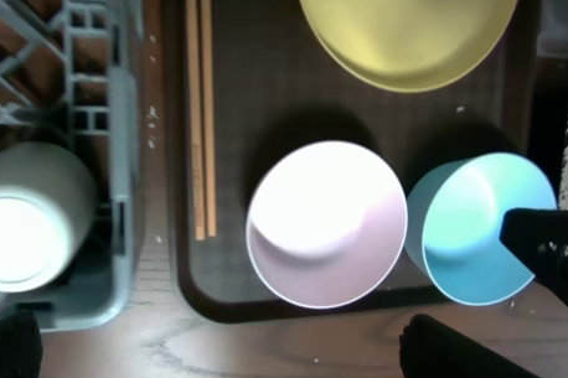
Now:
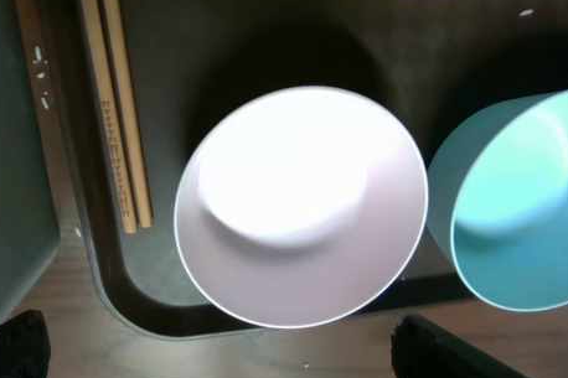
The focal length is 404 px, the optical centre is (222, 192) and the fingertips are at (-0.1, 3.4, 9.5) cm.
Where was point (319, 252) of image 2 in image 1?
[330, 262]
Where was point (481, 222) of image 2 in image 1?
[442, 248]
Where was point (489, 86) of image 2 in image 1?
[439, 152]
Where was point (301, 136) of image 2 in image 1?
[323, 177]
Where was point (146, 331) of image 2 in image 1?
[204, 318]
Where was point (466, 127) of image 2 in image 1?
[426, 178]
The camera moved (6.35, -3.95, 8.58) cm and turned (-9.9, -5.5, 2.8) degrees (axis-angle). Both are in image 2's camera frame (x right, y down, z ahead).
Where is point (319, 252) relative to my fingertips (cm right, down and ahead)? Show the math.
Same point in image 1: (330, 262)
Lens distortion: small
Without the rotation = (330, 262) rotated by (9.9, 5.5, -2.8) degrees = (373, 186)
Disparity in y = 186 - 252 = -66 px
Pixels from centre = 186 - 192 = -6 px
Depth = (focal length * move down - pixels from centre * move ahead) / disparity = (404 * (-3.95) - (-6) * 8.58) / (-66) = (-1595.8 - (-51.48)) / (-66) = -1544.32 / (-66) = 23.4 cm
Right of the camera = (x - centre x) * depth / focal length = (319 - 222) * 23.4 / 404 = 5.6 cm
Down from the camera = (y - centre y) * depth / focal length = (252 - 192) * 23.4 / 404 = 3.5 cm
From the fingertips = (right, down, depth) - fingertips = (5.6, 3.5, 23.4) - (-0.1, 3.4, 9.5) = (5.7, 0.1, 13.9) cm
Would closing now pinch that exact spot? no
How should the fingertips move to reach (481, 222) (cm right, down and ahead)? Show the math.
Same point in image 1: (442, 248)
Lens distortion: small
Without the rotation = (442, 248) rotated by (9.9, 5.5, -2.8) degrees = (494, 167)
Disparity in y = 167 - 222 = -55 px
Pixels from centre = 167 - 192 = -25 px
Depth = (focal length * move down - pixels from centre * move ahead) / disparity = (404 * (-3.95) - (-25) * 8.58) / (-55) = (-1595.8 - (-214.5)) / (-55) = -1381.3 / (-55) = 25.1 cm
Right of the camera ~ 16.3 cm
Down from the camera ~ 1.9 cm
From the fingertips = (right, down, depth) - fingertips = (16.3, 1.9, 25.1) - (-0.1, 3.4, 9.5) = (16.4, -1.5, 15.6) cm
Would closing now pinch that exact spot? no
